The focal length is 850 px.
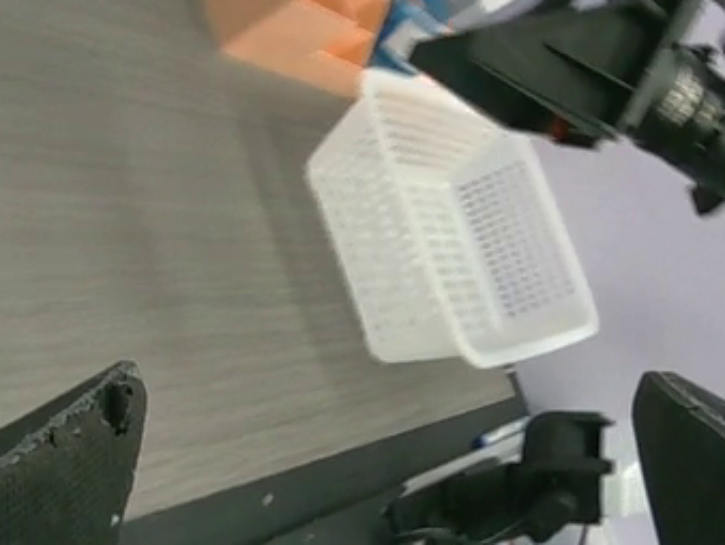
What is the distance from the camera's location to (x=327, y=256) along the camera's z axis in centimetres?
72.8

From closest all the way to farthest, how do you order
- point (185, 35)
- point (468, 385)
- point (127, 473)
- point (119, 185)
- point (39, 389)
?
point (127, 473), point (39, 389), point (119, 185), point (185, 35), point (468, 385)

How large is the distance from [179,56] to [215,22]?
6.9cm

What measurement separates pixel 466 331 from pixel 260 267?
301 millimetres

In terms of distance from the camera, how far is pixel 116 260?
0.537 m

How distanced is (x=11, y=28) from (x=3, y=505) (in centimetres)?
51.2

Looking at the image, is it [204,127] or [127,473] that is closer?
[127,473]

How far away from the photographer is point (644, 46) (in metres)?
0.395

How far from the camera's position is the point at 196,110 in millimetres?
662

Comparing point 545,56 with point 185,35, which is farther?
point 185,35

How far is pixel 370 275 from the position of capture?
2.300 ft

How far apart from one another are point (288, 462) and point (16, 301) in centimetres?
21.6

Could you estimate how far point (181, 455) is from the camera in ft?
1.688

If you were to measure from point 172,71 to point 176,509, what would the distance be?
0.335 metres

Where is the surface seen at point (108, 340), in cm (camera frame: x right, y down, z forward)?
(-14.9, 4.0, 50.5)

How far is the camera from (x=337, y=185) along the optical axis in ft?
2.355

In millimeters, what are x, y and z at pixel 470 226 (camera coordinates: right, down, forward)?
(126, -53, 966)

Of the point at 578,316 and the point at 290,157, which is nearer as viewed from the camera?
the point at 290,157

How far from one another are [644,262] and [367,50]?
38.9 centimetres

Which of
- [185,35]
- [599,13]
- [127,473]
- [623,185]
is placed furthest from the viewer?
[623,185]

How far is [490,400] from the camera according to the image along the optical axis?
0.865 meters

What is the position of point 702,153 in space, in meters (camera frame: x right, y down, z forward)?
(0.186, -0.065, 0.448)

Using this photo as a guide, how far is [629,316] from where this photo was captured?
3.096 feet
